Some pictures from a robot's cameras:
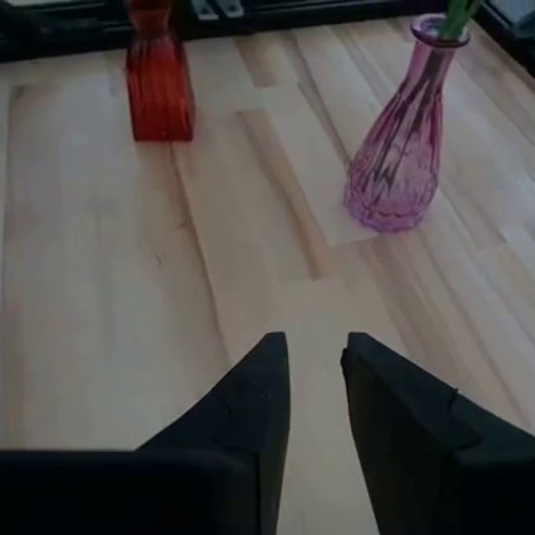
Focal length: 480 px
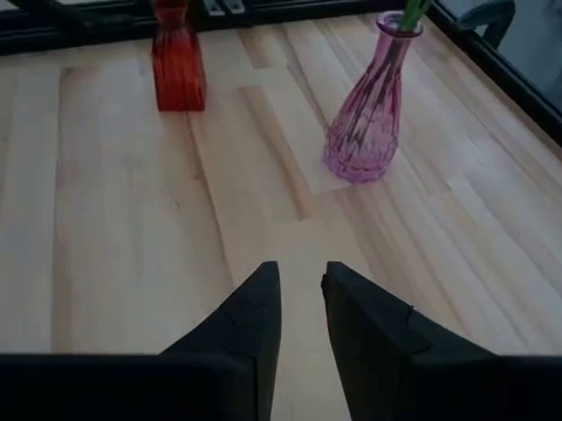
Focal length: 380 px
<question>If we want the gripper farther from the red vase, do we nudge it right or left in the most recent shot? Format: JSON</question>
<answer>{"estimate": "right"}</answer>
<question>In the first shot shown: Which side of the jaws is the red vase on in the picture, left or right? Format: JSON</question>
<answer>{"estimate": "left"}</answer>
